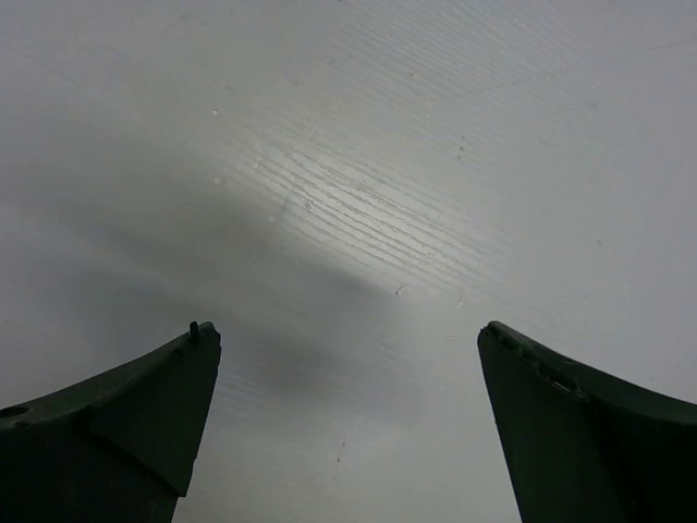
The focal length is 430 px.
measured depth of the point at (200, 219):
198 mm
depth of the point at (567, 300):
244 mm
camera depth of the point at (583, 85):
231 mm
the point at (429, 420) camera distance:
235 mm
greater camera distance (the point at (481, 409), the point at (94, 299)):
The point at (481, 409)
